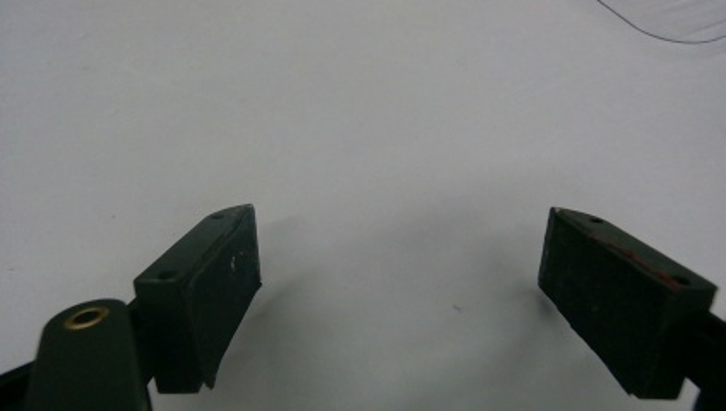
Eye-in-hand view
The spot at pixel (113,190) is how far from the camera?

around 147 millimeters

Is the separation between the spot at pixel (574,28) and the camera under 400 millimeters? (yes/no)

yes

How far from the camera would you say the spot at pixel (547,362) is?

around 133 millimeters

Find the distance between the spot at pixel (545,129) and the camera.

around 171 millimeters

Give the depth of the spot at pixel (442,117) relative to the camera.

around 171 millimeters

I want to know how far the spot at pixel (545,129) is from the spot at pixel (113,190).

around 187 millimeters

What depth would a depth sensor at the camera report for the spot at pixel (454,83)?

around 179 millimeters

